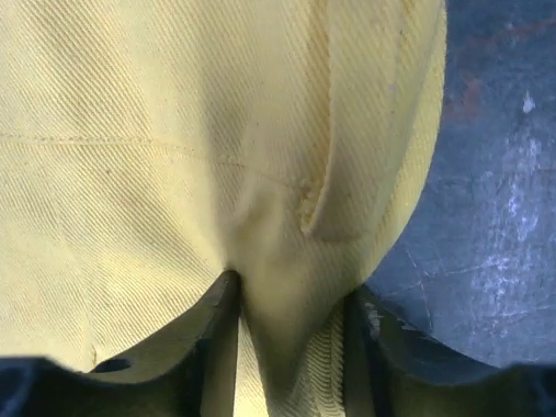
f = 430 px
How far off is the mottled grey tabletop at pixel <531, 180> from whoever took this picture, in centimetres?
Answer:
13.0
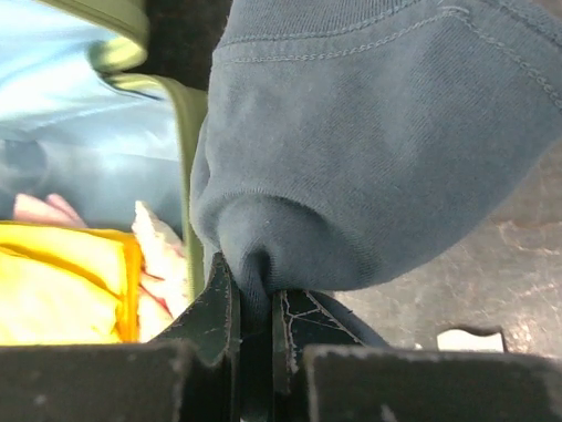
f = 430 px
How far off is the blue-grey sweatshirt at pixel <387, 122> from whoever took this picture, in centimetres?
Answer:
11.7
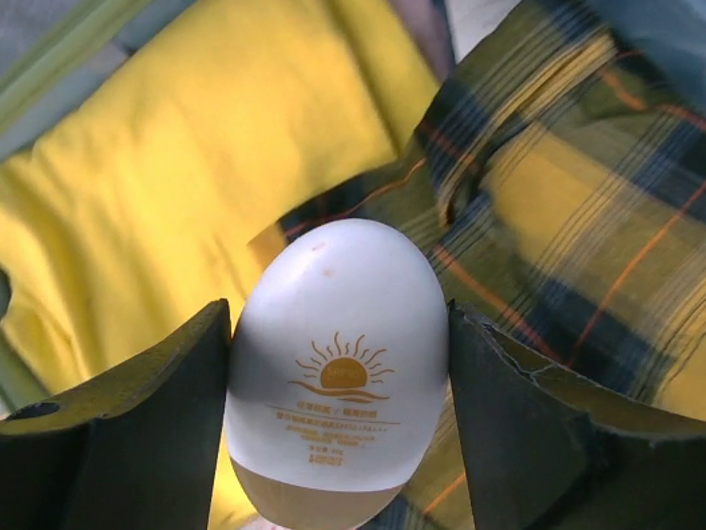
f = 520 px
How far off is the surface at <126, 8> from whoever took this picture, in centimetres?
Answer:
26.5
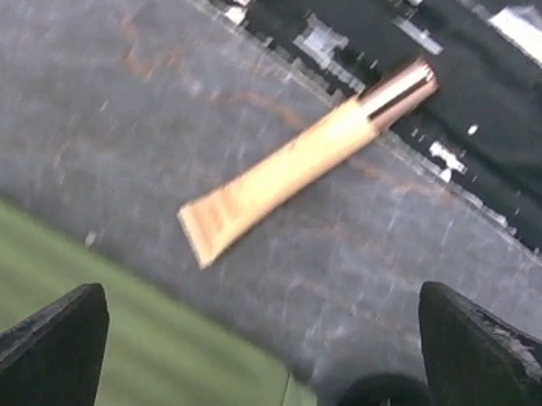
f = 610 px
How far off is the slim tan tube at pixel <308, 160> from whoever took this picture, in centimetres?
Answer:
24.6
